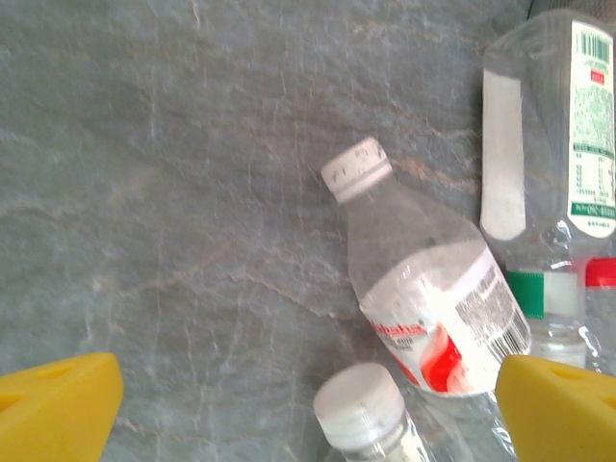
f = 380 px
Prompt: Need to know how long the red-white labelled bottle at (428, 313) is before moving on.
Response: close to 12 cm

